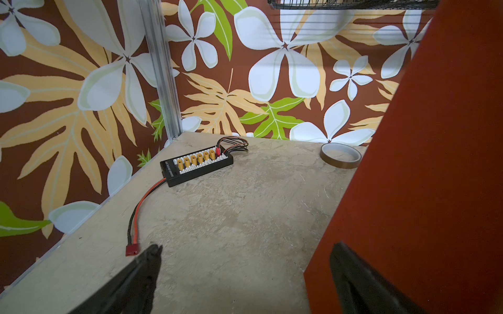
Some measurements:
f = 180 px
1. What is the current distance between the fingertips and the black connector board near 177,175? In inches, please. Round it. Return JSON.
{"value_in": 11}
